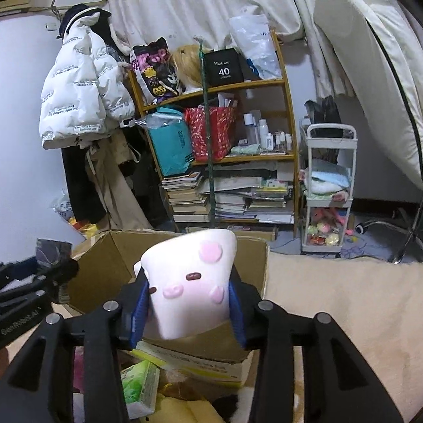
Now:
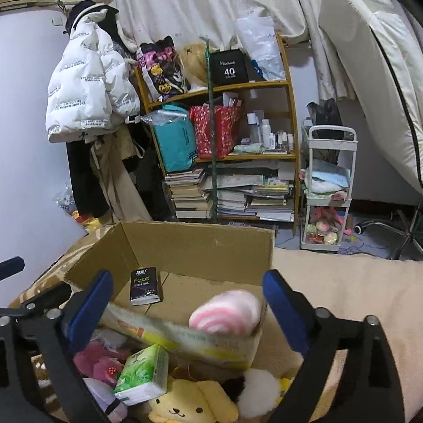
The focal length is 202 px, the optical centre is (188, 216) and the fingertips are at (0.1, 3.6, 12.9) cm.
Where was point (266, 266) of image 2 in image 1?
[261, 275]
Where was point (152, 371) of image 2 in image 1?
[139, 390]
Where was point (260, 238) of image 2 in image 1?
[256, 250]
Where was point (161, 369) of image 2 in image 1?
[149, 387]
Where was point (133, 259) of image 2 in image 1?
[125, 270]
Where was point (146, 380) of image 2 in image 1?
[133, 400]
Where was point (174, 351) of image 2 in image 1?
[165, 367]
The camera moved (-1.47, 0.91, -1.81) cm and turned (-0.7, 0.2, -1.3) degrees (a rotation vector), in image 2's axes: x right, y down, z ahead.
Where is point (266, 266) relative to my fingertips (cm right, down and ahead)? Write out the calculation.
Match in image 1: (261, 275)
Lens distortion: too large to triangulate
Depth ~ 26.1 cm
Right of the camera ~ 11.0 cm
Down from the camera ~ 7.0 cm
From the fingertips = (right, down, depth) - fingertips = (11.0, 7.0, 26.1) - (0.1, 3.6, 12.9) = (10.9, 3.4, 13.2) cm
Between the fingers? no
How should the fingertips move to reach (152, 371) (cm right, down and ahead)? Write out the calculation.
Match in image 1: (139, 390)
Lens distortion: too large to triangulate
Depth ~ 15.4 cm
Right of the camera ~ -3.6 cm
Down from the camera ~ 15.5 cm
From the fingertips = (right, down, depth) - fingertips = (-3.6, 15.5, 15.4) - (0.1, 3.6, 12.9) = (-3.7, 11.9, 2.5) cm
Between the fingers? no
